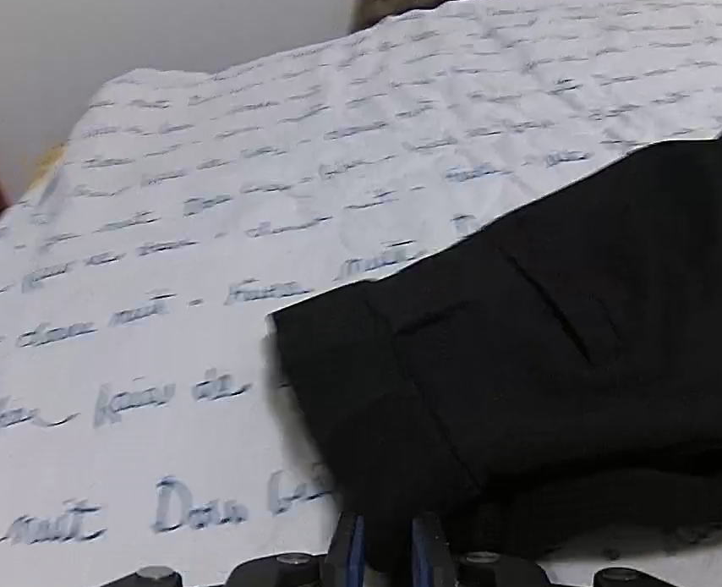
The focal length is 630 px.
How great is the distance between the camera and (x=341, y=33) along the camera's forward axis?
113.1cm

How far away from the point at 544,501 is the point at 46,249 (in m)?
0.39

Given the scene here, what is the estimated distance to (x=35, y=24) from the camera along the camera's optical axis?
39.45 inches

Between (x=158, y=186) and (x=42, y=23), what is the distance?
810 mm

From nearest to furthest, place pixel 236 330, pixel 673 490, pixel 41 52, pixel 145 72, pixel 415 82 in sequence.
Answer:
pixel 673 490 → pixel 236 330 → pixel 415 82 → pixel 145 72 → pixel 41 52

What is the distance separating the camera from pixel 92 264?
15.30 inches

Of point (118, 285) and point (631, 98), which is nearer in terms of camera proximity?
point (118, 285)

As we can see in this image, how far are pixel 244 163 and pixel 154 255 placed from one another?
133mm

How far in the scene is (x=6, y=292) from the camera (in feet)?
1.22

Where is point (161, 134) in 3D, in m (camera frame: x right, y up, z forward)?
(-0.195, 0.159, 0.587)

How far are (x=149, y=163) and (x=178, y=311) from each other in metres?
0.25

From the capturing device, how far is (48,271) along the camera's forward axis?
0.39 metres

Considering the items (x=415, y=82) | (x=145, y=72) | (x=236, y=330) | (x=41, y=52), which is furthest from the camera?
(x=41, y=52)

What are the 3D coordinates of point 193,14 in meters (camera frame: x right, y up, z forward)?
(-0.310, 0.521, 1.064)

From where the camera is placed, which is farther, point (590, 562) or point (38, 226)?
point (38, 226)

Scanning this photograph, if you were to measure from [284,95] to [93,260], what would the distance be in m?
0.29

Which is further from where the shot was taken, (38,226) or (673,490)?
(38,226)

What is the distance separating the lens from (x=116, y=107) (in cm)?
63.5

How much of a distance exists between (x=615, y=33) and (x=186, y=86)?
48.4 centimetres

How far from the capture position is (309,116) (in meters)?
0.54

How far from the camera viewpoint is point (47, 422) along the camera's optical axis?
271 mm

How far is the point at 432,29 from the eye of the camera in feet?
2.20

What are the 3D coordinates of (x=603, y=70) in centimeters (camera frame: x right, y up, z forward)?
(21.5, 20.8, 52.0)
